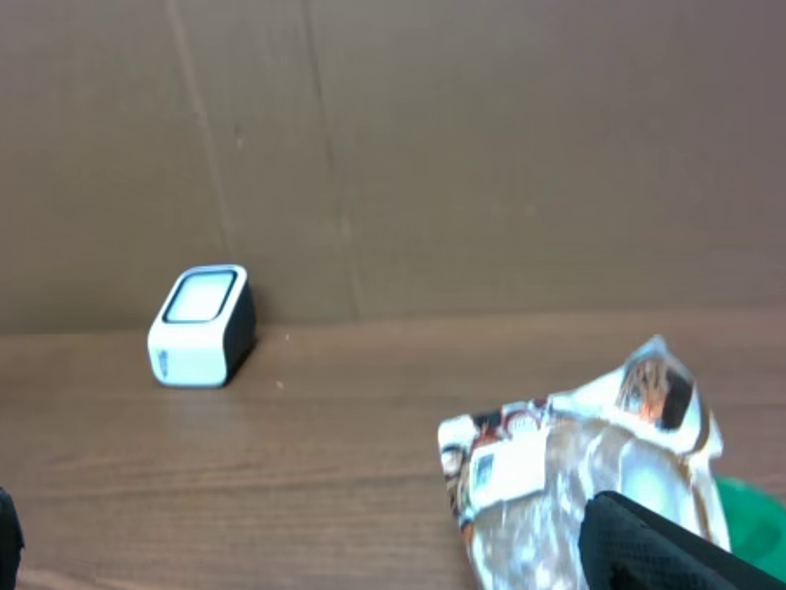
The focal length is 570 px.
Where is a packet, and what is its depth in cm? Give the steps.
Location: (621, 435)
Edges: (465, 544), (720, 442)
Span in pixels = √((720 - 465)² + (544 - 442)²) = 275 px
True span ≈ 12.2 cm
Distance = focal length × true span / span in pixels = 570 × 12.2 / 275 = 25.3 cm
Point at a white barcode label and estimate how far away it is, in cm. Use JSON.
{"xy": [510, 462], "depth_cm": 28.4}
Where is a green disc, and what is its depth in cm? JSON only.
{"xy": [772, 538], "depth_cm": 22.0}
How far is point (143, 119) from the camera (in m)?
0.63
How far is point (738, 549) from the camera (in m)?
0.22
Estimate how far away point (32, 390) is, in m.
0.65
